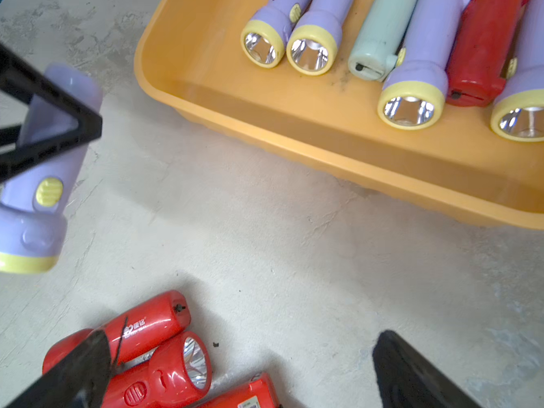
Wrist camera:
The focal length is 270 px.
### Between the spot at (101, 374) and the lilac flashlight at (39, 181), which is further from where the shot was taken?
lilac flashlight at (39, 181)

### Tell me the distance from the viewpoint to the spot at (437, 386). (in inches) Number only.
3.0

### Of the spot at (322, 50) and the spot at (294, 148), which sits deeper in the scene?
spot at (322, 50)

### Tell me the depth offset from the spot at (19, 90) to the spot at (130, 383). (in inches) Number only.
3.3

